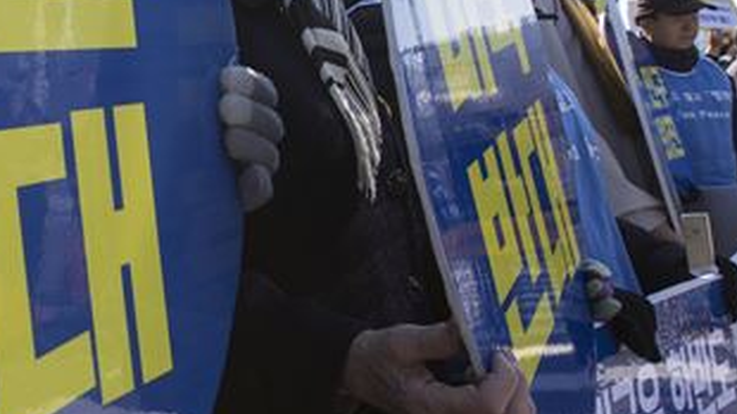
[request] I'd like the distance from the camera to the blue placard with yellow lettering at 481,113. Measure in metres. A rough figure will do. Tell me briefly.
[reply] Somewhere near 1.6 meters.
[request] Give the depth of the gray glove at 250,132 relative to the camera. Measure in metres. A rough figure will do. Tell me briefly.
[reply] Close to 1.5 meters.
